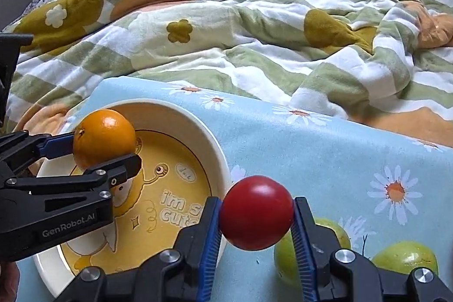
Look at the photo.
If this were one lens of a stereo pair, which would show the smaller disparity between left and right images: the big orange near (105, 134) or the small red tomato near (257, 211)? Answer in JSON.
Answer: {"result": "the big orange"}
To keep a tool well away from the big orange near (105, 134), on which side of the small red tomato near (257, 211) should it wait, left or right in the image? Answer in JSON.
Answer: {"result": "right"}
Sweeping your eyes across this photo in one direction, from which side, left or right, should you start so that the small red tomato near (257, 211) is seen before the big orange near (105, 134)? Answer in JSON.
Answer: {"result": "right"}
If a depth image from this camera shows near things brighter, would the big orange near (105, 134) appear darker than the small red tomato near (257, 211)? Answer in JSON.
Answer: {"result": "yes"}
